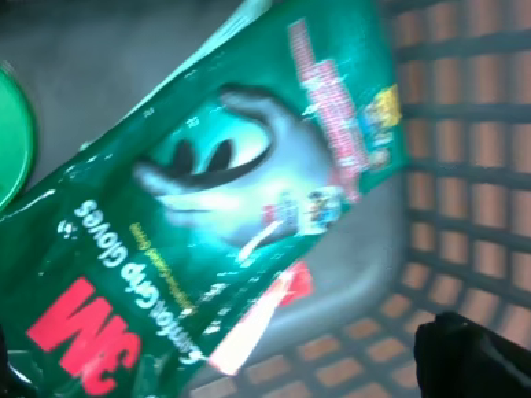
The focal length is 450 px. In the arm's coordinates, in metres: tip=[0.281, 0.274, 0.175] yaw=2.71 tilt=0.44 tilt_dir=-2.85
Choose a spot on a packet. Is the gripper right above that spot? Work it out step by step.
Packet: pixel (121, 266)
Where the gripper would land: (138, 218)
Offset right in the picture ≈ -0.007 m
Offset up in the picture ≈ -0.021 m
Picture right, in the arm's axes = (cos(yaw), sin(yaw)) = (cos(2.71), sin(2.71)) = (-0.908, 0.418)
Picture up, in the arm's axes = (-sin(yaw), cos(yaw)) = (-0.418, -0.908)
Move = offset right × picture right + offset up × picture up = -0.007 × (-0.908, 0.418) + (-0.021) × (-0.418, -0.908) = (0.015, 0.016) m
Target = tip + move = (0.281, 0.274) + (0.015, 0.016) = (0.296, 0.290) m
Length of the move = √(0.015² + 0.016²) = 0.022 m
Lined up (within 0.02 m)? 0.022 ≥ 0.02, so no
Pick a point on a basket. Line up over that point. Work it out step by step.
Basket: pixel (505, 236)
Where the gripper would land: (138, 218)
Offset right in the picture ≈ 0.194 m
Offset up in the picture ≈ -0.021 m
Picture right, in the arm's axes = (cos(yaw), sin(yaw)) = (cos(2.71), sin(2.71)) = (-0.908, 0.418)
Picture up, in the arm's axes = (-sin(yaw), cos(yaw)) = (-0.418, -0.908)
Move = offset right × picture right + offset up × picture up = 0.194 × (-0.908, 0.418) + (-0.021) × (-0.418, -0.908) = (-0.167, 0.100) m
Target = tip + move = (0.281, 0.274) + (-0.167, 0.100) = (0.114, 0.374) m
Length of the move = √((-0.167)² + 0.100²) = 0.195 m
Lined up before the move (within 0.02 m)? 0.195 ≥ 0.02, so no
